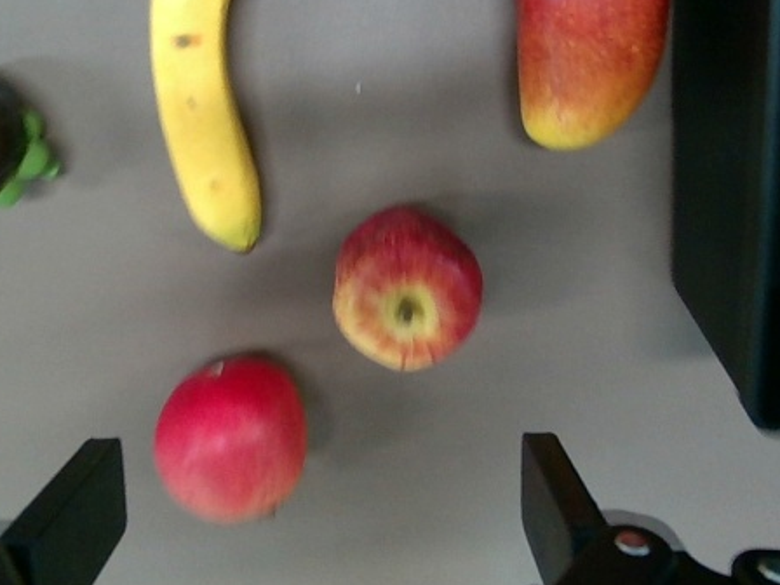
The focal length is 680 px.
The side of the image the apple must move toward to reach the plain red fruit at (228,436) is the left.
The gripper backs away from the banana by moving to the right.
the on-screen vertical direction for getting the banana to the plain red fruit at (228,436) is down
Considering only the image's vertical axis, the way the banana lies from the apple is up.
